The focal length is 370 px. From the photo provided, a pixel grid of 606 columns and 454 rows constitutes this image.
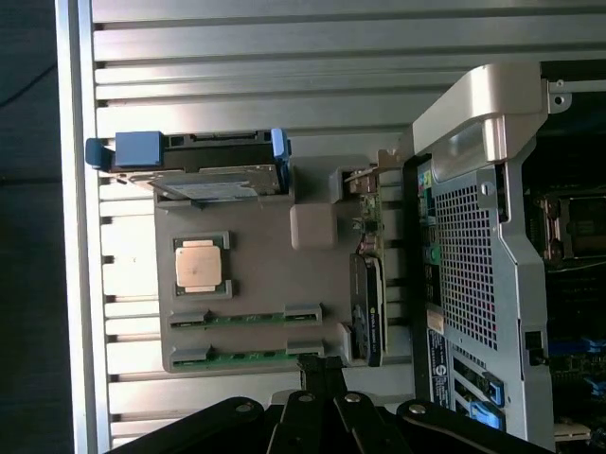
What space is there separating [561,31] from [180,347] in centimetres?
51.7

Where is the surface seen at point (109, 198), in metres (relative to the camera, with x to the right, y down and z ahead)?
(-0.197, -0.034, 0.378)

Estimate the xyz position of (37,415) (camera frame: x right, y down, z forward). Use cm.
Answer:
(-86.7, 60.4, 120.7)

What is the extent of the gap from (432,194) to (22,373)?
144.7cm

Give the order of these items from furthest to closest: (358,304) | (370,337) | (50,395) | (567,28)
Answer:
1. (50,395)
2. (567,28)
3. (358,304)
4. (370,337)

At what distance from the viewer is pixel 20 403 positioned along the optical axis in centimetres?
120.9

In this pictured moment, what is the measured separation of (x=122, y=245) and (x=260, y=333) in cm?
16.6

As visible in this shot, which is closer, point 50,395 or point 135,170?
point 135,170

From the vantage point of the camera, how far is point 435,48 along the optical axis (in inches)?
15.39

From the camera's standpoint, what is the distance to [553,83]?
21.9cm

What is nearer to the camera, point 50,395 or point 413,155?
point 413,155

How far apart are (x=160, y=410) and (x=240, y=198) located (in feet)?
0.756

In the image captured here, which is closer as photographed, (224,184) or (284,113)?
(224,184)

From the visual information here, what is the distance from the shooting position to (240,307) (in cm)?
36.9

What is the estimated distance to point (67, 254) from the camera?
374mm

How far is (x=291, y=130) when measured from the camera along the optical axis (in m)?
0.385

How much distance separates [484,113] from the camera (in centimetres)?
22.0

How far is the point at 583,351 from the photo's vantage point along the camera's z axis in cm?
36.0

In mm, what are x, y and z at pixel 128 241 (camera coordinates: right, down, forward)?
(-176, 10, 376)

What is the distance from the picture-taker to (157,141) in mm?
220

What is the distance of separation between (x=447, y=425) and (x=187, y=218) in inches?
12.69

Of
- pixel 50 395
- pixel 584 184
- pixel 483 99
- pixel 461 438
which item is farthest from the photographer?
pixel 50 395

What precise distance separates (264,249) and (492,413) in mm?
231
